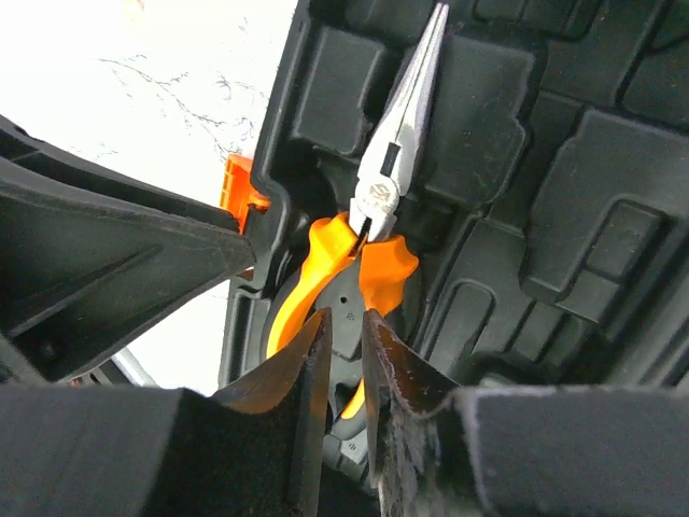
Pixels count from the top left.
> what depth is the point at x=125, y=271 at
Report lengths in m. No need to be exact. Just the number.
0.14
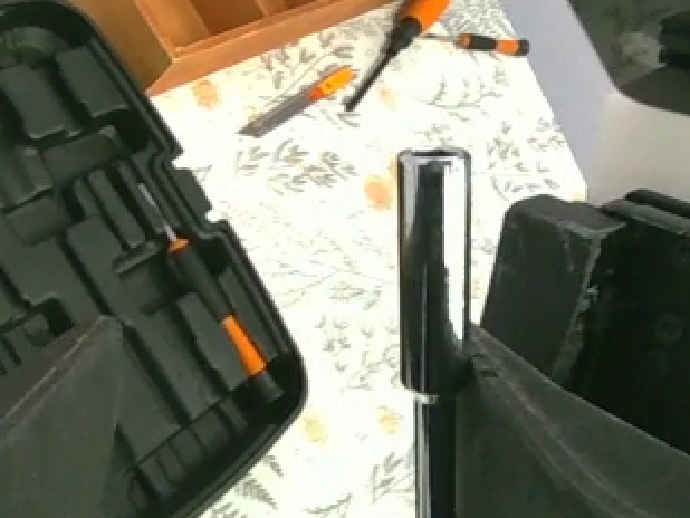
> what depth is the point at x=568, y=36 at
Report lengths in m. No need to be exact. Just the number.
0.83
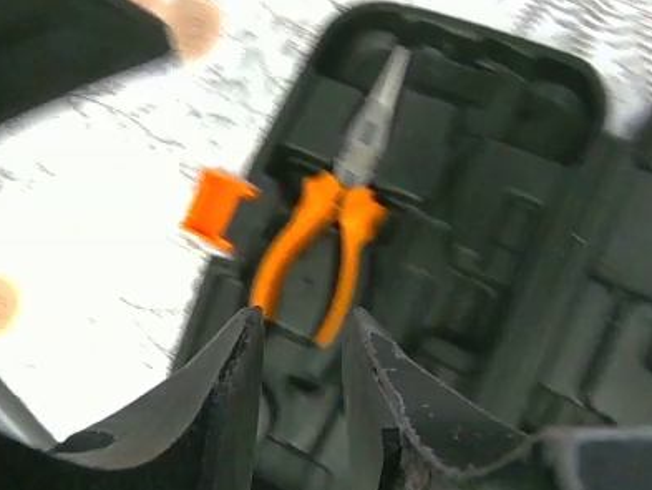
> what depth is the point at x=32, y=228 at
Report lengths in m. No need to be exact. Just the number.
0.38
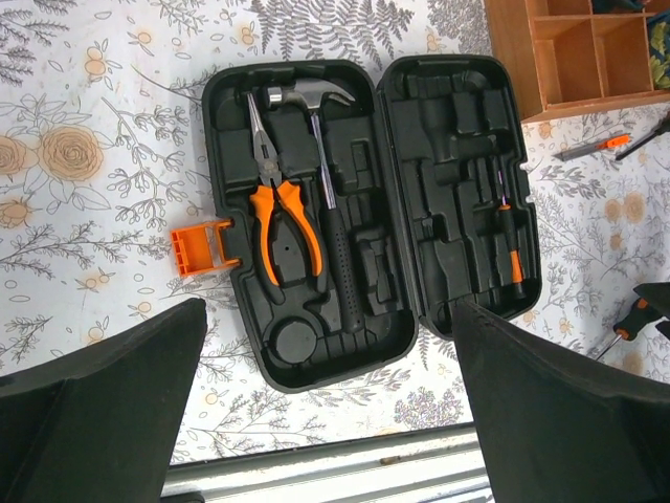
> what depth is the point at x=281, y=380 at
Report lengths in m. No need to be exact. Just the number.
0.31
